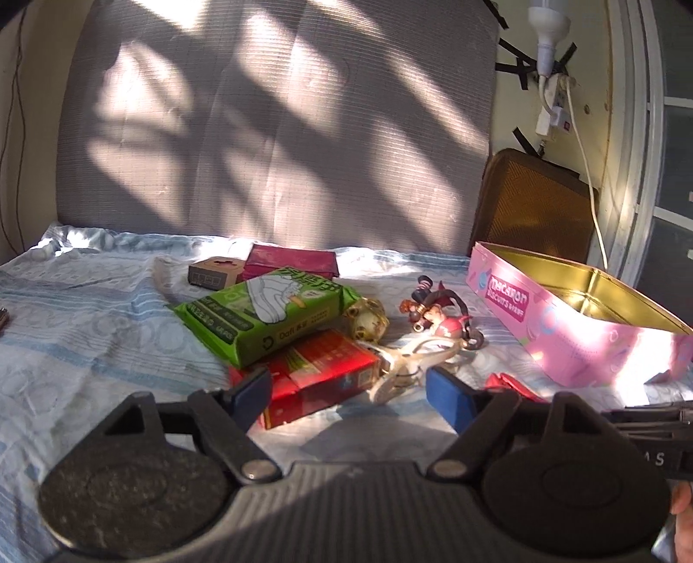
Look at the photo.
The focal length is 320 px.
Which has the larger depth value, the point at (x=171, y=243) or the green packet seen at (x=264, y=314)? The point at (x=171, y=243)
Which has the larger depth value, the point at (x=114, y=207) or the pale blue patterned sheet seen at (x=86, y=312)? The point at (x=114, y=207)
Which has the larger depth value, the red box seen at (x=320, y=373) or the point at (x=262, y=76)? The point at (x=262, y=76)
Which has the larger depth value, the small gold toy seen at (x=367, y=320) or the small brown box seen at (x=215, y=271)? The small brown box
Which has the larger depth value, the point at (x=296, y=237) or the cream plastic clip seen at (x=407, y=363)? The point at (x=296, y=237)
Which has the larger depth value, the point at (x=234, y=205) or the point at (x=620, y=363)? The point at (x=234, y=205)
Depth of the point at (x=368, y=315) from the viewer? Give it in inches. 10.9 in
